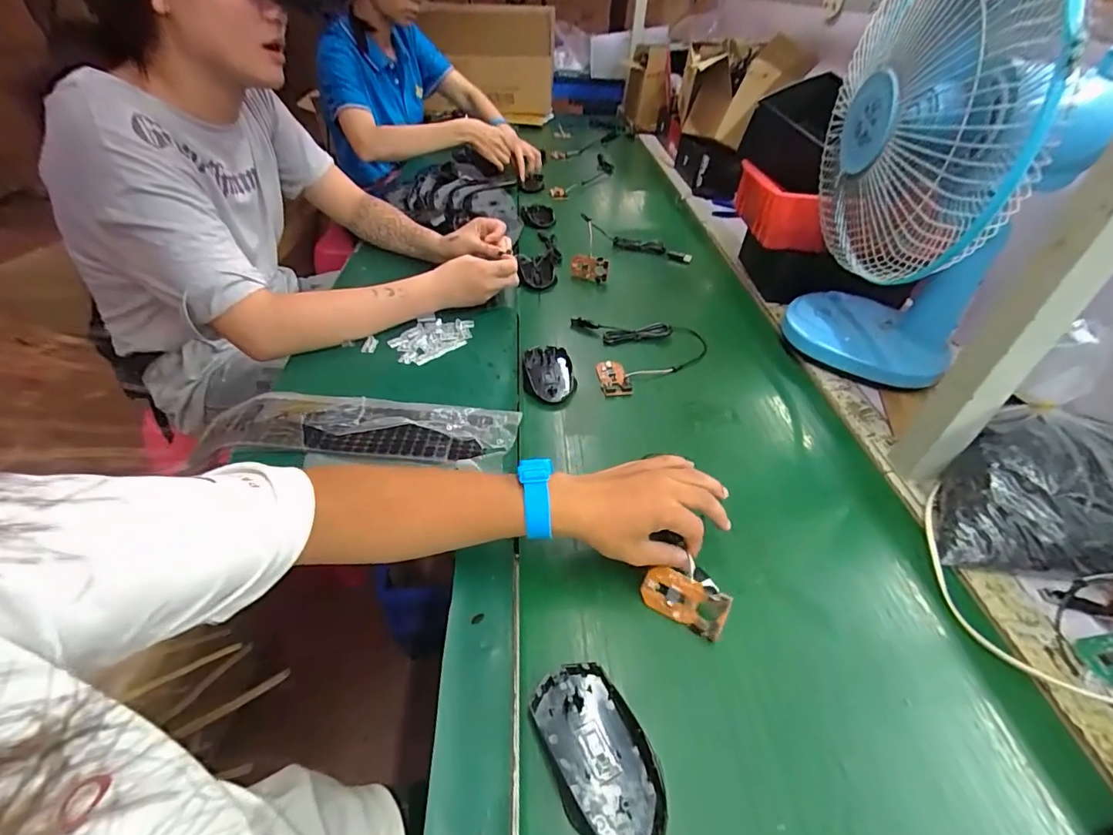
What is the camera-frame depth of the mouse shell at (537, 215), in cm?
108.2
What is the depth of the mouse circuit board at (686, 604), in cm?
40.9
